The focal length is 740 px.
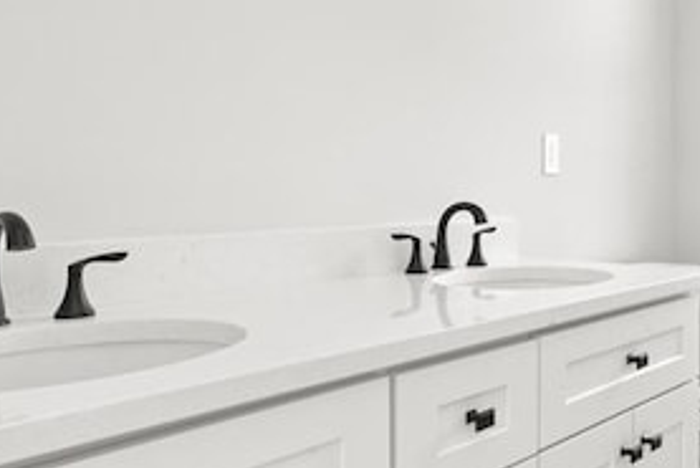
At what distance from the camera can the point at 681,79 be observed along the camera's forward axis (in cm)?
259

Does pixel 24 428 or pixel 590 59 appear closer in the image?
pixel 24 428

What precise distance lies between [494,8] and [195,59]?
0.87 m

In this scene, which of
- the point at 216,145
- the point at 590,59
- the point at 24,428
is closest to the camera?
the point at 24,428

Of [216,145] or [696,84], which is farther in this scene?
[696,84]

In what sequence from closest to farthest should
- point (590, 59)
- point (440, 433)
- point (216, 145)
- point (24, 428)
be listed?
1. point (24, 428)
2. point (440, 433)
3. point (216, 145)
4. point (590, 59)

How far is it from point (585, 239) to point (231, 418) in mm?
1681

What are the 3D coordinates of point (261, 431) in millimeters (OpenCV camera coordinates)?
(-81, 199, 815)

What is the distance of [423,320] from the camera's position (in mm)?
1051

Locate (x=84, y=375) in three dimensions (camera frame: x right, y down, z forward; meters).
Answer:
(-0.34, 0.19, 1.13)

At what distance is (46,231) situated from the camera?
4.15ft

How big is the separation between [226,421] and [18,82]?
2.31 feet

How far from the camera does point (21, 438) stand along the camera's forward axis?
0.65 metres

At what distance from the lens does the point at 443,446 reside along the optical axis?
3.34 feet

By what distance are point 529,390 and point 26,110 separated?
2.87 ft

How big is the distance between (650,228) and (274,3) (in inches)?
64.8

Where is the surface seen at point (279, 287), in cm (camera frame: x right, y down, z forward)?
(-12, 10, 147)

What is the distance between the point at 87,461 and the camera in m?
0.70

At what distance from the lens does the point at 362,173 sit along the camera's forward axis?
1.65 m

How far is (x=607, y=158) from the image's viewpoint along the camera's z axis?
2.31m

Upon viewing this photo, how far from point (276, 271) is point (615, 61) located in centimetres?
146

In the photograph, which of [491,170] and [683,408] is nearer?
[683,408]

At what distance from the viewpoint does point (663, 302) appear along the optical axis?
4.79 ft
